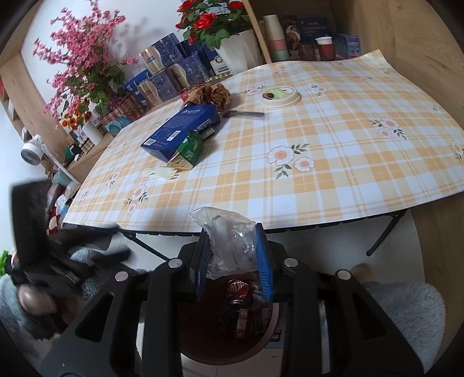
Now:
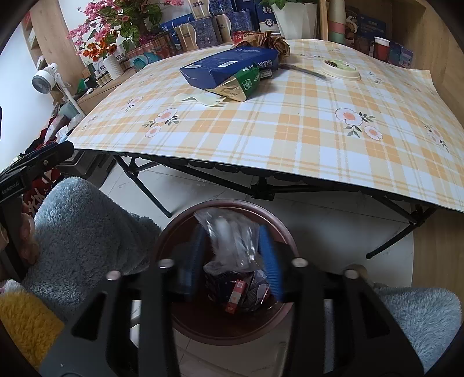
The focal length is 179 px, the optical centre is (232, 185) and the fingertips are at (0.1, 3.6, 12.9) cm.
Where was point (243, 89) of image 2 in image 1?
[187, 160]
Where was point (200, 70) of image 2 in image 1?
[154, 148]
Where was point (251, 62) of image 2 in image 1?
[189, 131]
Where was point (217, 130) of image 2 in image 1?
[173, 203]
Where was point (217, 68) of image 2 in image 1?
[165, 143]
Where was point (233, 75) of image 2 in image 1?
[177, 149]
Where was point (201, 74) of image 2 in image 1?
[156, 151]
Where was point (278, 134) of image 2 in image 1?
[215, 197]
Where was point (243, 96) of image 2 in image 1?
[190, 165]
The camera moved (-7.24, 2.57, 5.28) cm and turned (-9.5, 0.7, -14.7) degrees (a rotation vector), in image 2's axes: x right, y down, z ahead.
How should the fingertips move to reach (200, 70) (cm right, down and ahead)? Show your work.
Same point in image 1: (154, 148)
Lens distortion: too large to triangulate
Estimated depth ≈ 24.0 cm
Right of the camera ≈ -5.1 cm
Down from the camera ≈ -18.4 cm
Offset = (right, down, depth) - fingertips = (-5.1, -18.4, 24.0) - (0.1, 3.6, 12.9) = (-5.2, -22.0, 11.1) cm
Would closing now pinch that exact spot? no
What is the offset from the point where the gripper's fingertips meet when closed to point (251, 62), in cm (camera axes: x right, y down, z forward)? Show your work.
Same point in image 1: (189, 131)
Lens distortion: too large to triangulate
Estimated depth ≈ 23.2 cm
Right of the camera ≈ 3.0 cm
Down from the camera ≈ -19.4 cm
Offset = (right, down, depth) - fingertips = (3.0, -19.4, 23.2) - (0.1, 3.6, 12.9) = (2.9, -23.0, 10.3) cm
Would closing now pinch that exact spot? no
